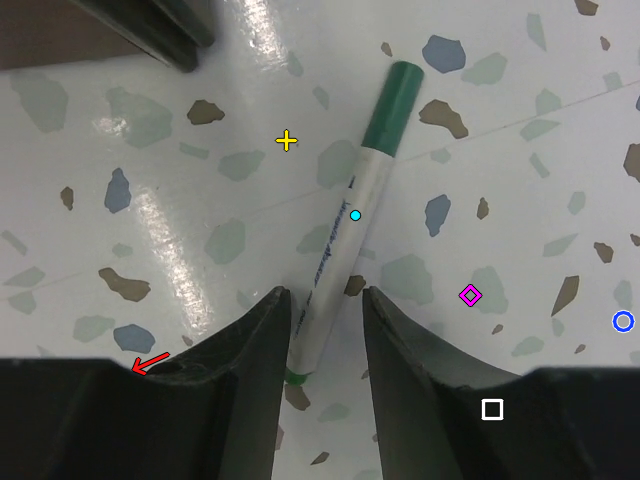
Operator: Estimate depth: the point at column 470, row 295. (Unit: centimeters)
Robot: 15.7 centimetres
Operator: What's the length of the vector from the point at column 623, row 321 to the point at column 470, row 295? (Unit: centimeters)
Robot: 6.9 centimetres
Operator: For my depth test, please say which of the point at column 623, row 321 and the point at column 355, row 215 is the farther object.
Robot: The point at column 623, row 321
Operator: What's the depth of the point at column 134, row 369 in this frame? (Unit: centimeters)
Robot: 15.5 centimetres
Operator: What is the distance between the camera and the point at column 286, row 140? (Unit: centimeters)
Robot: 14.1 centimetres
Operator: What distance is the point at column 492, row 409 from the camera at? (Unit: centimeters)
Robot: 3.9 centimetres
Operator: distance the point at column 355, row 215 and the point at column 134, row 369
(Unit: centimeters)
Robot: 10.6 centimetres
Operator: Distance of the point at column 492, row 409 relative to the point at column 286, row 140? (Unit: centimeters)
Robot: 12.0 centimetres
